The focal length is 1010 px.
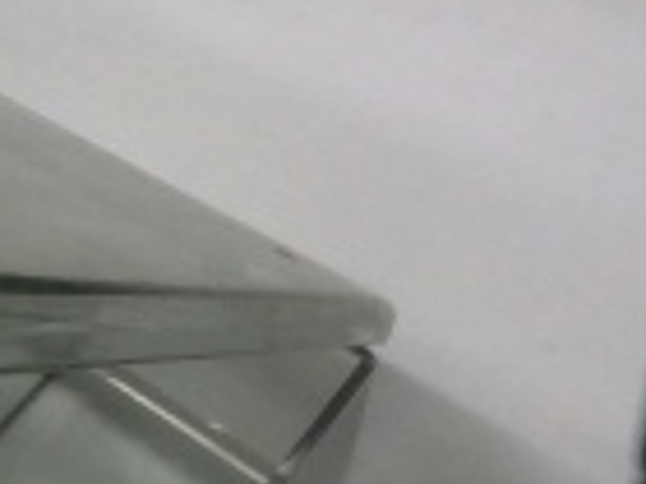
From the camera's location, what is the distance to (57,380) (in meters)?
0.200

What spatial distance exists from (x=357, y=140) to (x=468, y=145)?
2.5 centimetres

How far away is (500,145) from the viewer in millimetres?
250

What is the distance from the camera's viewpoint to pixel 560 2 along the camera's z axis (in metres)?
0.284

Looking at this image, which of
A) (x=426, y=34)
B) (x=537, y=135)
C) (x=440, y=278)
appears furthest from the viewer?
(x=426, y=34)

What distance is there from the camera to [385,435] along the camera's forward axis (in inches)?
7.90

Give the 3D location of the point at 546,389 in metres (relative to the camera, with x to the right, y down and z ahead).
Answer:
(0.042, 0.029, 0.210)

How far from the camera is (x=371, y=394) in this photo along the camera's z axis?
0.206 metres

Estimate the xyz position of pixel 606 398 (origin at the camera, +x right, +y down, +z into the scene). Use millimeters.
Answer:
(53, 30, 210)

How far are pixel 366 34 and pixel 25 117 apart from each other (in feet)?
0.308

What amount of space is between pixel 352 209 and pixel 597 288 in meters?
0.053

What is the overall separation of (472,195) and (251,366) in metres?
0.068

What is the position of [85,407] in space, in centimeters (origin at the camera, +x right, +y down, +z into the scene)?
(-4.7, 3.4, 19.7)

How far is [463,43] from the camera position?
10.72 inches

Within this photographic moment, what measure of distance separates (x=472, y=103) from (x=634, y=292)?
6.1cm

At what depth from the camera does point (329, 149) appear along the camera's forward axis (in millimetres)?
247

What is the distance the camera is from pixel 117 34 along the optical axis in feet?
0.886

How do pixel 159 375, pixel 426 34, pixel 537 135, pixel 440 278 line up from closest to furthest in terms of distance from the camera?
1. pixel 159 375
2. pixel 440 278
3. pixel 537 135
4. pixel 426 34

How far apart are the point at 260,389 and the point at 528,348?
5.4 centimetres

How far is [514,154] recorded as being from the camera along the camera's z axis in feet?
0.818

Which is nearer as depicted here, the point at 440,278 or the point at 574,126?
the point at 440,278

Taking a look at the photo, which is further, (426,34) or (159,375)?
(426,34)
